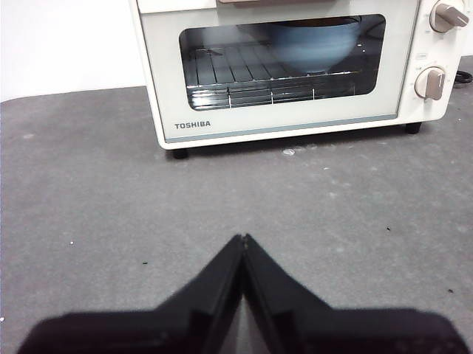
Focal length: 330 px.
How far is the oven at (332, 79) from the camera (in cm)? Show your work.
Physical size ≈ 35.2 cm
Edge pixels: (145, 79), (454, 79)
Apparent size = 454 - 145 = 309 px
Distance = focal length · physical size / apparent size = 330 · 35.2 / 309 = 37.6 cm
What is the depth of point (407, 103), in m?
0.407
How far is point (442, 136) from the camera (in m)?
0.443
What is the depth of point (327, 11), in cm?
33.9
